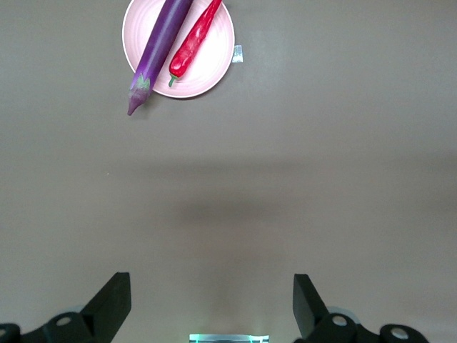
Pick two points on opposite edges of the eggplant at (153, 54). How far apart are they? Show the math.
True size ≈ 3.7 cm
Edges: (144, 50), (165, 59)
Size in pixels = √((165 − 144)² + (59 − 50)²) = 23 px
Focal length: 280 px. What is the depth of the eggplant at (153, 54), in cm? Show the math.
Distance from the camera = focal length × true size / size in pixels = 280 × 3.7 / 23 = 45.0 cm
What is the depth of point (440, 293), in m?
0.65
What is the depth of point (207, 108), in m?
0.54
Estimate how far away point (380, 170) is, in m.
0.57
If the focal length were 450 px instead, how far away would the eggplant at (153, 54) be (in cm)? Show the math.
Distance from the camera = focal length × true size / size in pixels = 450 × 3.7 / 23 = 72.4 cm
